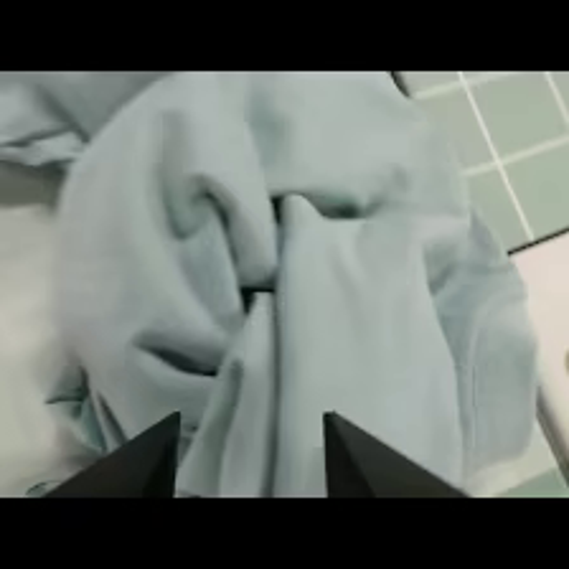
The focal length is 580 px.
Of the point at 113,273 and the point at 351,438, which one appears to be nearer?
the point at 351,438

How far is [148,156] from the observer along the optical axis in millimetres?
277

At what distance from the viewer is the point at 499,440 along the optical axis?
33.3 cm

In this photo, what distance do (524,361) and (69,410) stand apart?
25.7 cm

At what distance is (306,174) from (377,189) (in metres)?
0.043

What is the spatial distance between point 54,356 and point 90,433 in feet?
0.146

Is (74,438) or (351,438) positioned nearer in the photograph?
(351,438)

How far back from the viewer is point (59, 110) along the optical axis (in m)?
0.317

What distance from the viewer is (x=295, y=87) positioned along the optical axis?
1.053 ft

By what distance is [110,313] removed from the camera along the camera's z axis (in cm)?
27.7

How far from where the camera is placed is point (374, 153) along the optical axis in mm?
329

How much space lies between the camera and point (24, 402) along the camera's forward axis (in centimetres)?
30.2

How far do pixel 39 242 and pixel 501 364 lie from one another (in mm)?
269

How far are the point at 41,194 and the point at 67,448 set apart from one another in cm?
13.6

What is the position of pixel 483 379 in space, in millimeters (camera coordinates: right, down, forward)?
(136, 37, 334)

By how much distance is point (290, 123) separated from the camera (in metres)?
0.317

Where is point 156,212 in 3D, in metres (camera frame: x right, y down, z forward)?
(-0.043, -0.049, 0.275)

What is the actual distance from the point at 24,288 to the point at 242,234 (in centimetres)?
12.2

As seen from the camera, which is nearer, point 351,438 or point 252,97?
point 351,438

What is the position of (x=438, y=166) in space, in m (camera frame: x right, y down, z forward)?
(0.111, -0.087, 0.340)

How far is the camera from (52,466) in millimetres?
301
